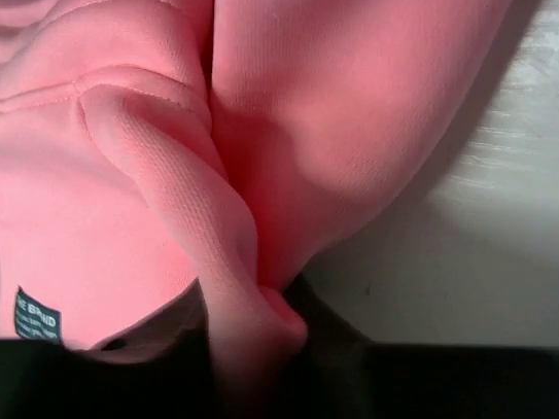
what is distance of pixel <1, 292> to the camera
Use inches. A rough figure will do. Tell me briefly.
The range from the camera to pixel <1, 292> is 10 in.
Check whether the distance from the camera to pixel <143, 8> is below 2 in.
No.
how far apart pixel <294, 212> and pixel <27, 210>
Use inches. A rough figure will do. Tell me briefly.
Pixel <294, 212> and pixel <27, 210> sit about 7 in from each other.
